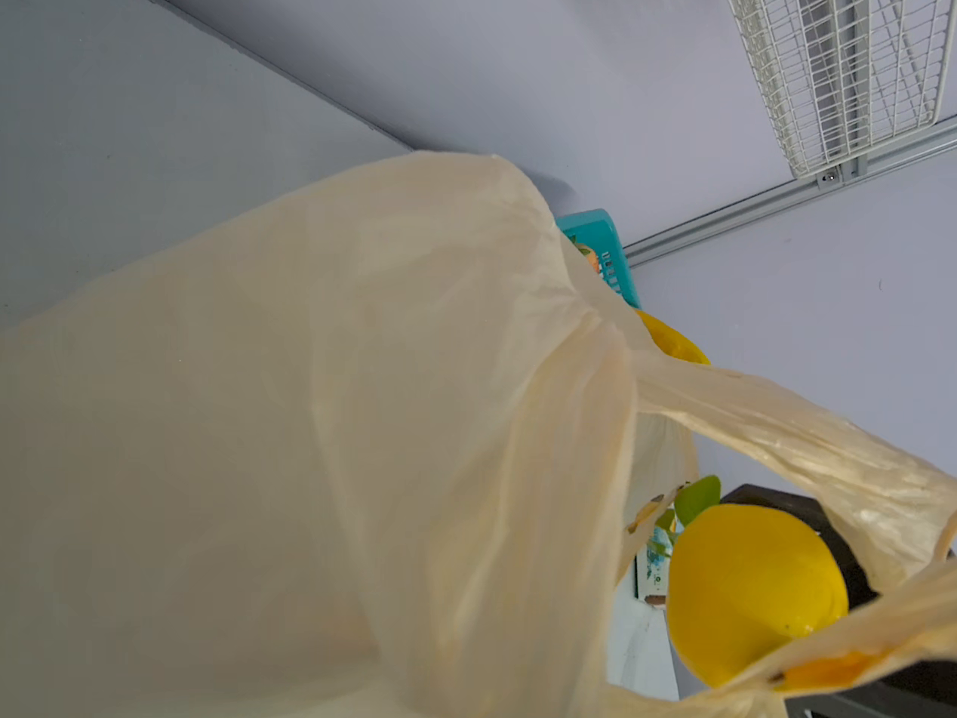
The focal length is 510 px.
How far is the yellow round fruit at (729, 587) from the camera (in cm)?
17.1
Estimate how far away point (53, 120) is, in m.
0.266
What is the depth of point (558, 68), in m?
0.472
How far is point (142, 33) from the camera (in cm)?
31.2
